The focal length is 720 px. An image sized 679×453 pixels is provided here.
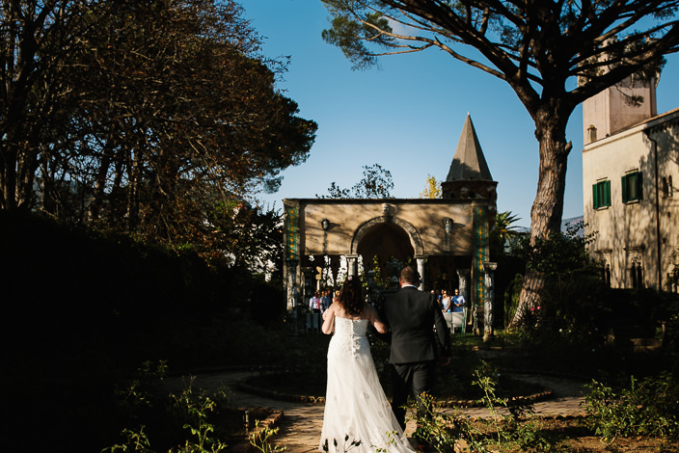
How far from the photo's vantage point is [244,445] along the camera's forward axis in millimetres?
6309

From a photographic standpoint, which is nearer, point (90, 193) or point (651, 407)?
point (651, 407)

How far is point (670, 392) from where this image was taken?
6574mm

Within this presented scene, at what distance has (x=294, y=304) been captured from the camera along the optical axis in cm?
2322

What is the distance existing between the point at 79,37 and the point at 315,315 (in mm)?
11466

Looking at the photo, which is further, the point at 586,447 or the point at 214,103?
the point at 214,103

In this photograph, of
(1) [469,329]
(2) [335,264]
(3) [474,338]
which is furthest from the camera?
(2) [335,264]

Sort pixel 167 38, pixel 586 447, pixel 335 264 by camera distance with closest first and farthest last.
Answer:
pixel 586 447 → pixel 167 38 → pixel 335 264

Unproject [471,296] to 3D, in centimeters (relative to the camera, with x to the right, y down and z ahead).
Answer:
(482, 256, 2642)

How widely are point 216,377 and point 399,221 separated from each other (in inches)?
572

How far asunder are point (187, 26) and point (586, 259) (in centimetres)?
1212

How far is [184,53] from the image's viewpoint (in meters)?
15.9

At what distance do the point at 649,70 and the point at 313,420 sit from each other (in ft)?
66.0

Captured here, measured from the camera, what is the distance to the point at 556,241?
19463mm

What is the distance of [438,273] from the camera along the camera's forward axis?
98.8ft

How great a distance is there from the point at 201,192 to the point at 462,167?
3893 cm

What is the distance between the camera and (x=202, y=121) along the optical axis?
16.4 m

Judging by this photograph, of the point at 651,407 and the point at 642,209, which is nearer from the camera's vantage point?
the point at 651,407

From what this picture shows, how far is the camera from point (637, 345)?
16.0 metres

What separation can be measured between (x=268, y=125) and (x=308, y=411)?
10775 mm

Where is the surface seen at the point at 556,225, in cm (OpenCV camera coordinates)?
(620, -4, 2044)

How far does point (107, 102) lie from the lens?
1352cm

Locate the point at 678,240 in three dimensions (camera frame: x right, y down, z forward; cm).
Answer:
(1147, 48, 2410)
